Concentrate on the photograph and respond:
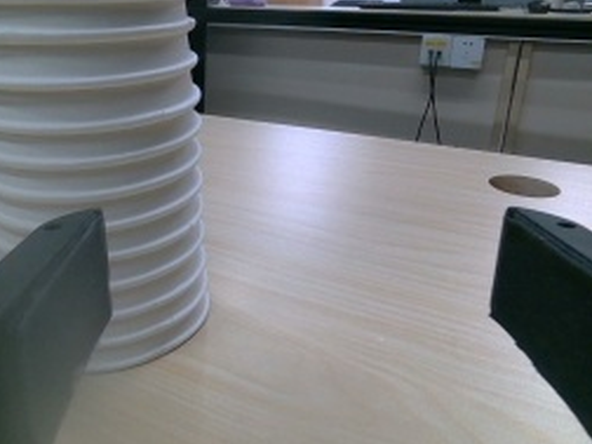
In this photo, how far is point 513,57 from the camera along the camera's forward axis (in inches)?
55.84

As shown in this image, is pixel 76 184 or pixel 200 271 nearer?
pixel 76 184

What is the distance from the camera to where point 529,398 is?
19.2cm

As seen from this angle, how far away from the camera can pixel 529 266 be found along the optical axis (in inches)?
3.67

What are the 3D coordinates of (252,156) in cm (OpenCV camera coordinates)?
(-3.9, -5.8, 45.0)

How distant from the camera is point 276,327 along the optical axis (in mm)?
224

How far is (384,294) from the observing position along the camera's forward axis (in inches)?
9.91

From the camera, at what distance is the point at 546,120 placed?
144.3 cm

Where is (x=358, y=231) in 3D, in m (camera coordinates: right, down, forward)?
(0.037, 0.005, 0.317)

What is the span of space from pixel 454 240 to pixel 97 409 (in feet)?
0.717

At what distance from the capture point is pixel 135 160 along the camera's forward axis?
6.58 inches

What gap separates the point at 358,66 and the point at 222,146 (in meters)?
1.220

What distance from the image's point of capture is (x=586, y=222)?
345 millimetres

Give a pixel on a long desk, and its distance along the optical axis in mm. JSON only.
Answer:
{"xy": [487, 17], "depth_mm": 1393}

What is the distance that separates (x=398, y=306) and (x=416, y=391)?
0.184ft

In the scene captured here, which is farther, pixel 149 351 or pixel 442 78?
pixel 442 78

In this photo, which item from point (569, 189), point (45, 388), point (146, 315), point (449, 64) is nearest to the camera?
point (45, 388)

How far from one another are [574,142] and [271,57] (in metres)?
0.937

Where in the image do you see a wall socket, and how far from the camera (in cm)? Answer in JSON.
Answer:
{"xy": [449, 50], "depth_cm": 145.9}
